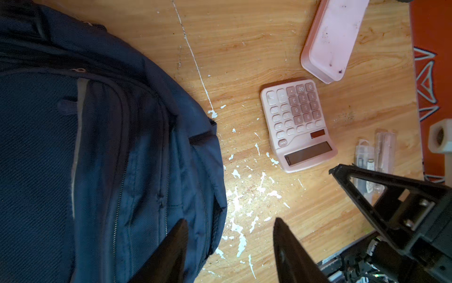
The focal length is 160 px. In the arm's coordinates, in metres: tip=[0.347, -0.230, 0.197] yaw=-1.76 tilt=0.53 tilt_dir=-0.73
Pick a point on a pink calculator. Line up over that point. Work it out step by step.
Pink calculator: pixel (298, 125)
Where the gripper would land: (201, 178)
Gap right in the picture ≈ 0.187 m
Gap up in the picture ≈ 0.067 m
Picture right, in the arm's axes = (cos(yaw), sin(yaw)) = (cos(-1.76), sin(-1.76)) = (-0.188, -0.982)
Picture up, in the arm's axes = (-sin(yaw), cos(yaw)) = (0.982, -0.188)
Move = gap right × picture right + gap up × picture up = 0.187 × (-0.188, -0.982) + 0.067 × (0.982, -0.188) = (0.031, -0.196) m
Target = tip + move = (0.347, -0.230) + (0.031, -0.196) = (0.378, -0.426) m
Distance to move = √(0.031² + (-0.196)²) = 0.198 m
Lined up before moving (within 0.02 m)? 0.198 ≥ 0.02, so no
